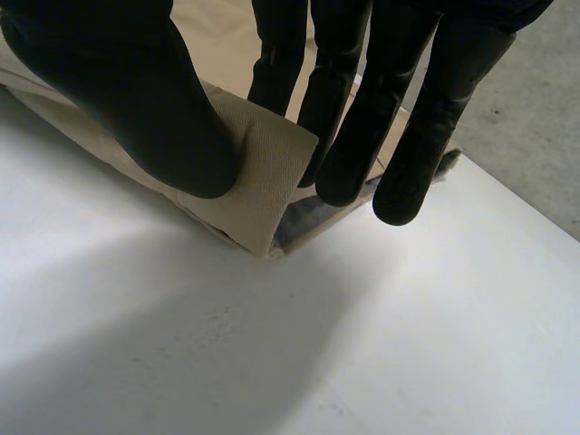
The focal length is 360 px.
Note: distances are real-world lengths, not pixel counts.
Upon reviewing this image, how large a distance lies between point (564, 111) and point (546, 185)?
10.6 cm

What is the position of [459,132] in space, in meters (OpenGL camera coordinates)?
(0.283, 0.134, -0.581)

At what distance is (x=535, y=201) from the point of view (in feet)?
1.766

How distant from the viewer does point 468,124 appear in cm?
57.2

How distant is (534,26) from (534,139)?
0.156 meters

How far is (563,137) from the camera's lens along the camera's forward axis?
0.503 metres

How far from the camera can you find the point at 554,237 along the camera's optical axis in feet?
1.518

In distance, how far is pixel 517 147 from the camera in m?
0.538

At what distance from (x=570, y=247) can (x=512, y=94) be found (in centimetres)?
23.5

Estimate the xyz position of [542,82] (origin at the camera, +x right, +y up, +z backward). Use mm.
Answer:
(364, 188, -504)

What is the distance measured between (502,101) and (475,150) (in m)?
0.082

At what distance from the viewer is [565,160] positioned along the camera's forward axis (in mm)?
507

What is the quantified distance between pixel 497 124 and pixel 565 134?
86mm

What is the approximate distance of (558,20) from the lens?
48.0 centimetres

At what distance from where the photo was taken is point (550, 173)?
1.707 feet

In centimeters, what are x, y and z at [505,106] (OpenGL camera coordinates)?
(33.2, 16.4, -53.7)

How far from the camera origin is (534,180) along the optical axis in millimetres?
534
